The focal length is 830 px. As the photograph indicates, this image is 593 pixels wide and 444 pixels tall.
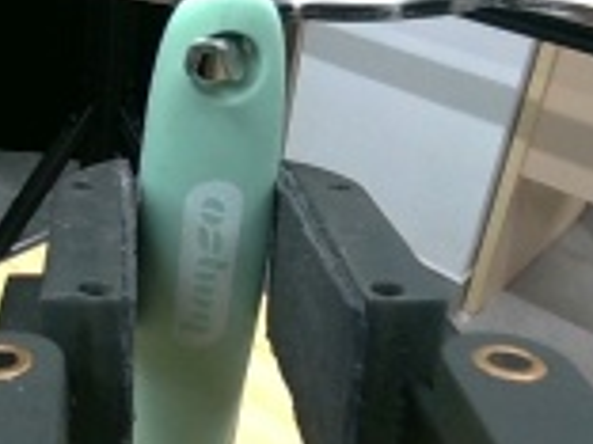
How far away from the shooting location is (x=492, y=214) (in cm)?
162.0

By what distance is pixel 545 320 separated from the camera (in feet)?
5.78

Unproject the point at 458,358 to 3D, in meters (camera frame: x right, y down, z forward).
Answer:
(0.013, 0.011, 0.074)

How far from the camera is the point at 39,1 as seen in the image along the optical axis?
6.100ft

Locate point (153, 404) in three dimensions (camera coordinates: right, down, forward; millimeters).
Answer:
(-21, 26, 119)

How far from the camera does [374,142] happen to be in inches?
66.54

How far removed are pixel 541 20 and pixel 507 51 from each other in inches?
13.93

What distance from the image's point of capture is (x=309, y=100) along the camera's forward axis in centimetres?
173.7

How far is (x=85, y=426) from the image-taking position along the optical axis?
0.08m

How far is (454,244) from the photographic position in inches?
66.21

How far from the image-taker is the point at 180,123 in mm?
94

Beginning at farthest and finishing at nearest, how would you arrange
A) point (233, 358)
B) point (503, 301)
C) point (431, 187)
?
point (503, 301)
point (431, 187)
point (233, 358)

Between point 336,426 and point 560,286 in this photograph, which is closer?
point 336,426

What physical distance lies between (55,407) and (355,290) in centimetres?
3.0

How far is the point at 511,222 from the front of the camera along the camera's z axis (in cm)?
166.8

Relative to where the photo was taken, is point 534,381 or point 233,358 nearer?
point 534,381

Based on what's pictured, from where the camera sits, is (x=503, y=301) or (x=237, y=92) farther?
(x=503, y=301)

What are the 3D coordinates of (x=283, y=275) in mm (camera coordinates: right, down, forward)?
(-2, 6, 100)

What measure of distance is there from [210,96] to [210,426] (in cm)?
5.3

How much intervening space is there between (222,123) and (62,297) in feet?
0.10

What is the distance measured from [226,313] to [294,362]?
1.6 centimetres

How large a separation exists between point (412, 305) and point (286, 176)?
34 millimetres

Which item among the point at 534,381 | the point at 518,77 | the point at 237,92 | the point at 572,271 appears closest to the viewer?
the point at 534,381
